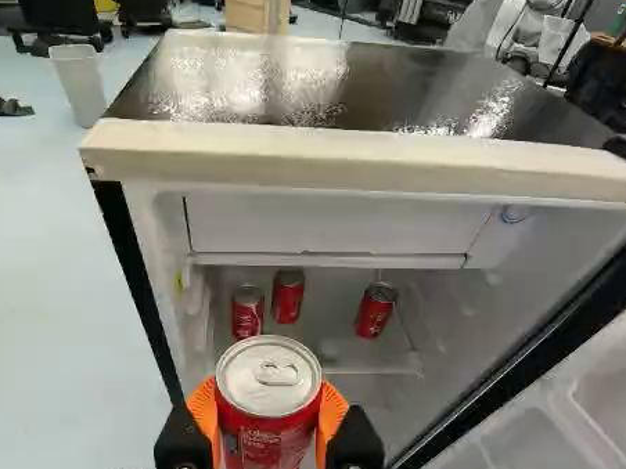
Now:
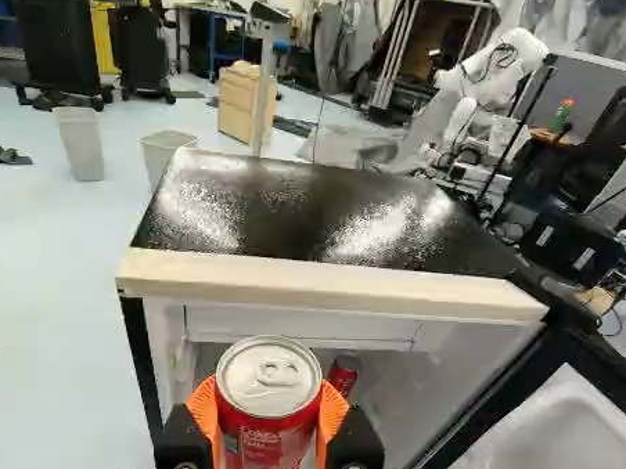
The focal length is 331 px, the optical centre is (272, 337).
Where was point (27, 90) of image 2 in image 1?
[23, 36]
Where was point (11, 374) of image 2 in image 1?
[31, 328]
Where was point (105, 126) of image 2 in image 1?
[106, 65]
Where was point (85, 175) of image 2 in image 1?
[88, 120]
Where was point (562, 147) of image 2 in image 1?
[625, 52]
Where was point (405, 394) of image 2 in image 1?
[450, 325]
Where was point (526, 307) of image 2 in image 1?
out of view
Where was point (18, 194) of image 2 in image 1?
[23, 146]
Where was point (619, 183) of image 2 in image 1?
out of view
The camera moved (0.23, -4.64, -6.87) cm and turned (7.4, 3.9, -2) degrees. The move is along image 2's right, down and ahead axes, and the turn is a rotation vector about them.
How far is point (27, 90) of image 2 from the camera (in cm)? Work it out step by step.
Same point in image 1: (23, 36)
Lens distortion: too large to triangulate
Depth by eye ≈ 390.7 cm
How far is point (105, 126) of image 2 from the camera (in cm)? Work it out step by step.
Same point in image 1: (106, 65)
Lens distortion: small
Without the rotation = (106, 65) rotated by (-7.4, -3.9, 2) degrees = (102, 117)
Parallax in y = 117 − 126 = -9 px, too small to triangulate
Depth by eye ≈ 329.1 cm
